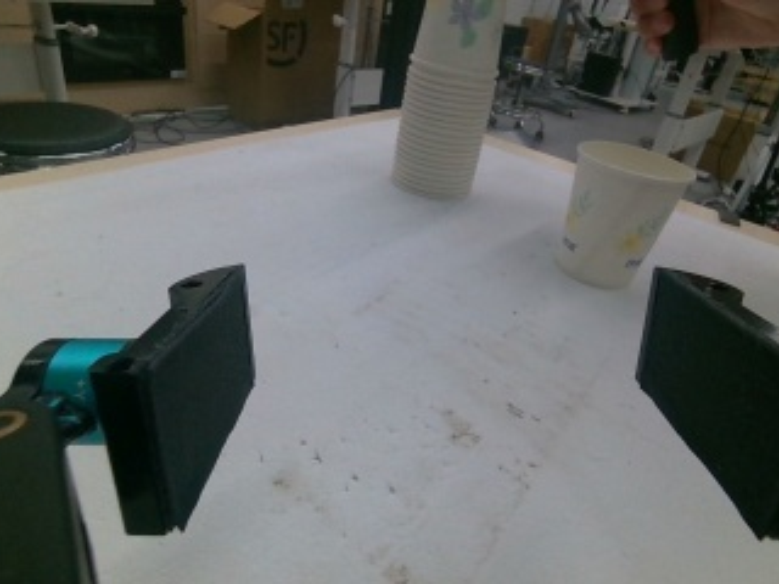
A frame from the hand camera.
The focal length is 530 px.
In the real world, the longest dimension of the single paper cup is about 3.8 in.
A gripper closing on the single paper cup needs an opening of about 2.3 in.
